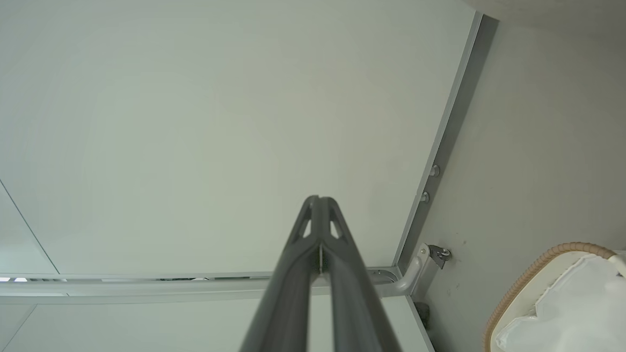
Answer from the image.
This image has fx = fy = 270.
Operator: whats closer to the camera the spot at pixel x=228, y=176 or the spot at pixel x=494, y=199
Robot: the spot at pixel x=494, y=199
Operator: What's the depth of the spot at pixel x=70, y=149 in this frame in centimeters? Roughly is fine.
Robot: 61 cm
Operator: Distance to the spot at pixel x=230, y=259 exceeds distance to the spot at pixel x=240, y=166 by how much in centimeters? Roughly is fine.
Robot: 16 cm
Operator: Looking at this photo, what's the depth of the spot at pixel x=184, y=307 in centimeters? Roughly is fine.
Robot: 74 cm
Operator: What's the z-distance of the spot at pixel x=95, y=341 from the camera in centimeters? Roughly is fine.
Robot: 64 cm
